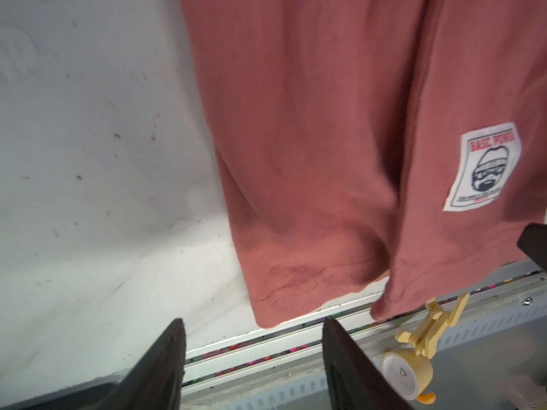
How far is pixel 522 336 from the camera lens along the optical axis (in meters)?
0.314

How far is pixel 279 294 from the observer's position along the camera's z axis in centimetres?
14.4

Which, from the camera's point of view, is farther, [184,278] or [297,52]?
[184,278]

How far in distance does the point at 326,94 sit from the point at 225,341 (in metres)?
0.167

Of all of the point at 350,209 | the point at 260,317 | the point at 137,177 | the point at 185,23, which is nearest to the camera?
the point at 185,23

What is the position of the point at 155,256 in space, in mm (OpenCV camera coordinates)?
(-62, 25, 117)

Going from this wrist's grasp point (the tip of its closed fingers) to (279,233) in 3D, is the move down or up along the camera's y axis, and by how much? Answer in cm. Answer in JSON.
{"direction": "up", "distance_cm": 3.6}

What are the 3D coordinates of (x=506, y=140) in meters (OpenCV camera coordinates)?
(0.116, -0.030, 0.123)

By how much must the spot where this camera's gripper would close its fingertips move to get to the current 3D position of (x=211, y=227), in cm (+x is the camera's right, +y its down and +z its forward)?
(-2.5, -3.9, 2.3)

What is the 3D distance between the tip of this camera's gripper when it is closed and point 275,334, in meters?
0.099

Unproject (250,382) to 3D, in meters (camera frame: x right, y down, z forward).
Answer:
(-0.021, 0.148, 0.206)

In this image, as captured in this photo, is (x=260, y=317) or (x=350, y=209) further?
(x=260, y=317)

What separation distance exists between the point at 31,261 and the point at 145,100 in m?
0.092

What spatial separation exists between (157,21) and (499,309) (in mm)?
362

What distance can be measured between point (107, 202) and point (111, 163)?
18 mm

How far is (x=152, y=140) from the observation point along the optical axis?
9.0cm

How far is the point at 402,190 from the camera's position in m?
0.106

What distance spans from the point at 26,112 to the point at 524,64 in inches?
7.93

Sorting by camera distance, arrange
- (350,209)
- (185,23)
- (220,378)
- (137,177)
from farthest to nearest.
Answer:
(220,378) → (350,209) → (137,177) → (185,23)

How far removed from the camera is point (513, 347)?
32.6cm

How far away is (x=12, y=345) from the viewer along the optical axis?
121mm

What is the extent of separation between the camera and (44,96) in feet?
0.243

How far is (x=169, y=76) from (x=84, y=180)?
0.054m

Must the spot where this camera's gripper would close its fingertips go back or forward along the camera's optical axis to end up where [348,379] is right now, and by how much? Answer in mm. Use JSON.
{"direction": "back", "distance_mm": 23}

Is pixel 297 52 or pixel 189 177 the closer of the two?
pixel 297 52

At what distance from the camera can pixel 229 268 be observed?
0.136 metres

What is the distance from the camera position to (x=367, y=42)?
0.285 ft
